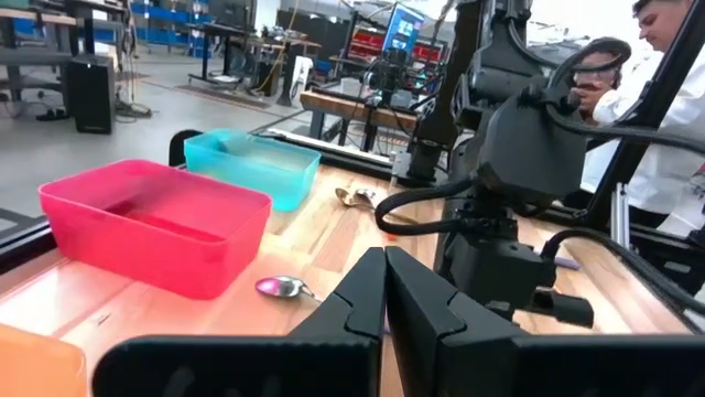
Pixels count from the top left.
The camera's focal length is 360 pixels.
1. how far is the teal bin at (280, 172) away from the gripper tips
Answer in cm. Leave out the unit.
41.7
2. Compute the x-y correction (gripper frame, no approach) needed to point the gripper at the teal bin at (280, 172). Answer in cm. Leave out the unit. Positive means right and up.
(-11.7, -7.8)
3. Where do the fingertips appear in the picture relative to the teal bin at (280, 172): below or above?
below
